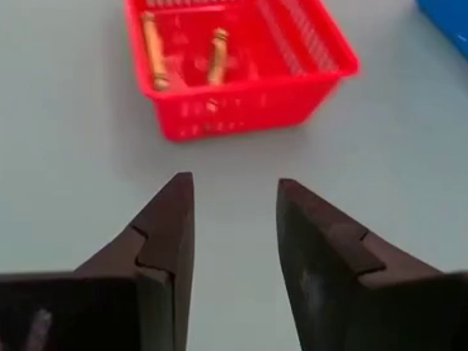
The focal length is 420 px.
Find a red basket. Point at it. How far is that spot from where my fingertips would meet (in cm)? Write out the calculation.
Where the fingertips would meet: at (240, 198), depth ~ 10.9 cm
Red basket: at (225, 87), depth ~ 19.9 cm
Forward = object depth - fingertip depth = 19.9 - 10.9 = 9.0 cm
Right of the fingertips ~ 0.2 cm
Down from the fingertips ~ -3.8 cm
Straight-line distance = sqrt(forward**2 + right**2 + down**2) = sqrt(9.0**2 + 0.2**2 + (-3.8)**2) = 9.8 cm
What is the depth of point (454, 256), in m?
0.211
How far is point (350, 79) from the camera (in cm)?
29.0
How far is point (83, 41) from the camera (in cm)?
30.0
